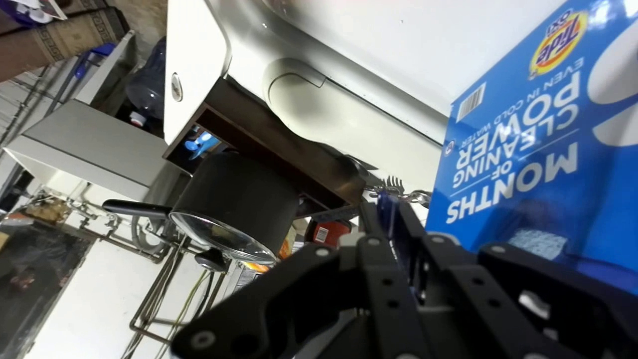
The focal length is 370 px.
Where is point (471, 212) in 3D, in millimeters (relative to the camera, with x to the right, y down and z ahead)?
(110, 22, 268)

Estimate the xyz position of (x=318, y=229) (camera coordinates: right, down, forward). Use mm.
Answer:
(-8, 106, 814)

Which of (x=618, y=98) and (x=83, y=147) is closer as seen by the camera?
(x=618, y=98)

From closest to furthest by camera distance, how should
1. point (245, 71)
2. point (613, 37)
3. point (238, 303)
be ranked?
point (238, 303), point (613, 37), point (245, 71)

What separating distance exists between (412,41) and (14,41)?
197.2 cm

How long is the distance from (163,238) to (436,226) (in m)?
1.916

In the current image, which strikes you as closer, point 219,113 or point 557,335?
point 557,335

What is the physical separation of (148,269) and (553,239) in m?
2.086

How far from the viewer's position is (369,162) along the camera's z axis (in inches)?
22.59

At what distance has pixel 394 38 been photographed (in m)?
0.364

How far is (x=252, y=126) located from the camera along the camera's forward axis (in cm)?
52.2

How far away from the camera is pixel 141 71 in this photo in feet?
5.707

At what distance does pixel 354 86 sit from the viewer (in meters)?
0.438

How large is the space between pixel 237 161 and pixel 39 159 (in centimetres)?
130.7

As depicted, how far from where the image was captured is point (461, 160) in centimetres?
32.3

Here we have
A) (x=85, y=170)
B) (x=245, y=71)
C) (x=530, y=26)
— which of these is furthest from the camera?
(x=85, y=170)

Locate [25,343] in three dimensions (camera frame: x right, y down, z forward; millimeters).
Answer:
(-1355, 738, 1675)

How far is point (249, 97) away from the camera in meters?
0.523

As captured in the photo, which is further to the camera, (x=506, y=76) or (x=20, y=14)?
(x=20, y=14)

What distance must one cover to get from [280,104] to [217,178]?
0.522ft

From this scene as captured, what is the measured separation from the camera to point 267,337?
87mm

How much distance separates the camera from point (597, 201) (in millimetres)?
171

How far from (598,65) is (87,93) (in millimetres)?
2028
